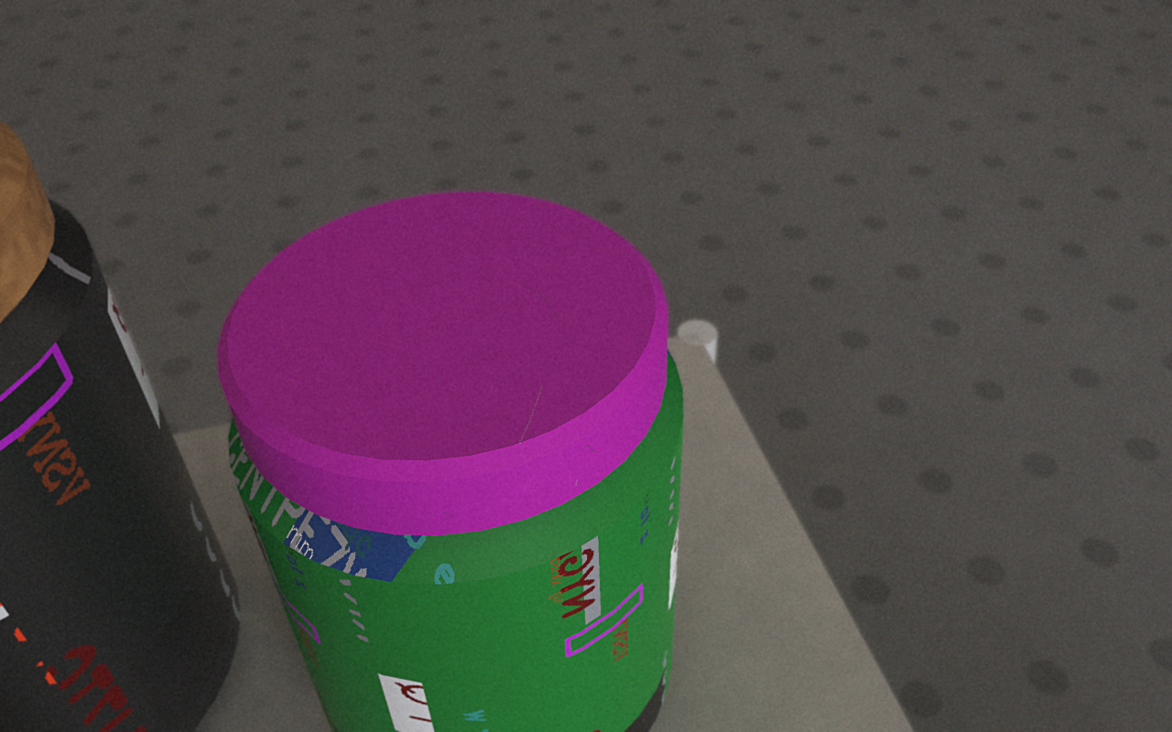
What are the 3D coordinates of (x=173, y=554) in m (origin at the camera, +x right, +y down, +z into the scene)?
(-0.078, 0.035, 0.191)

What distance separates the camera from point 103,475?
168 millimetres

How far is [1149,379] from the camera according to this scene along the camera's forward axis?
1.974 feet

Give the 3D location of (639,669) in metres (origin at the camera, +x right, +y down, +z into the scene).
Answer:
(0.010, 0.055, 0.184)

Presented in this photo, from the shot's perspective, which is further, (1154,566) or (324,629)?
(1154,566)

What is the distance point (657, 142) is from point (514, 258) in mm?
684

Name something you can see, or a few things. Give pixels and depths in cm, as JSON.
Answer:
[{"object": "jar", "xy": [464, 464], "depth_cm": 13.3}]

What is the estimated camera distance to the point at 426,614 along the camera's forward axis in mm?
148

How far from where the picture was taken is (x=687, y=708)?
215 mm

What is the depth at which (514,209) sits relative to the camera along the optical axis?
17.7cm

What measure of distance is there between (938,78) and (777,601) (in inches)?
30.54

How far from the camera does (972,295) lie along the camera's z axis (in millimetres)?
666

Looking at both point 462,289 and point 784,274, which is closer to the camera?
point 462,289

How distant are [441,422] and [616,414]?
0.024 m

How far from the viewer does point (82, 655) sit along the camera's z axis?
175 millimetres

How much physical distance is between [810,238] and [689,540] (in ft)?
1.665

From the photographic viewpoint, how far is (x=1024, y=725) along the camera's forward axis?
1.451ft
